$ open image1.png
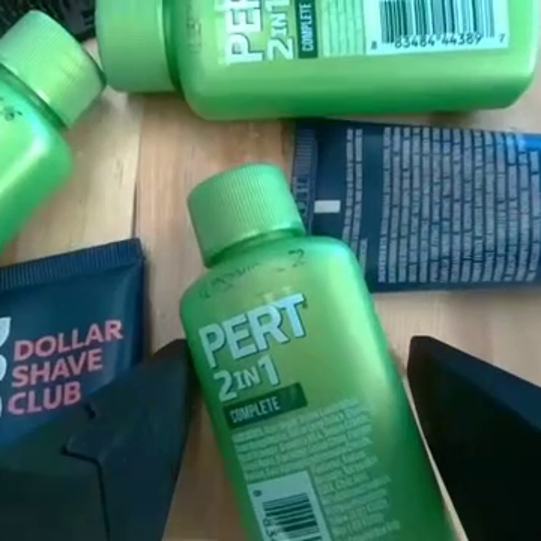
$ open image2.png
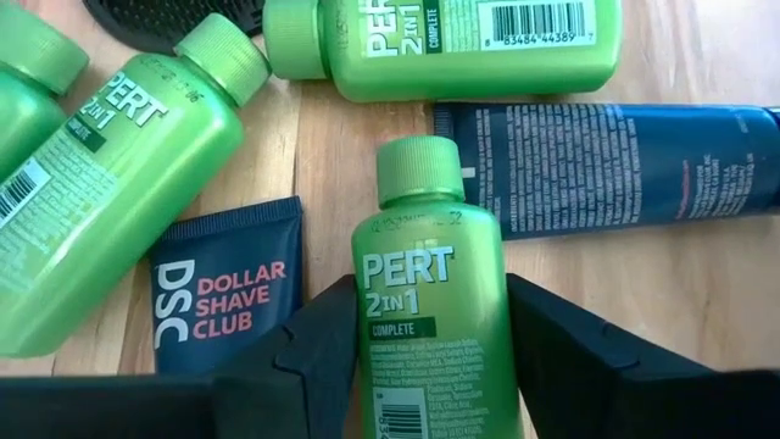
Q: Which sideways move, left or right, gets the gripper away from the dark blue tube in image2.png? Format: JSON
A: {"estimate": "left"}
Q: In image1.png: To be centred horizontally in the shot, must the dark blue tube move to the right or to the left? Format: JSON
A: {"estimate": "left"}
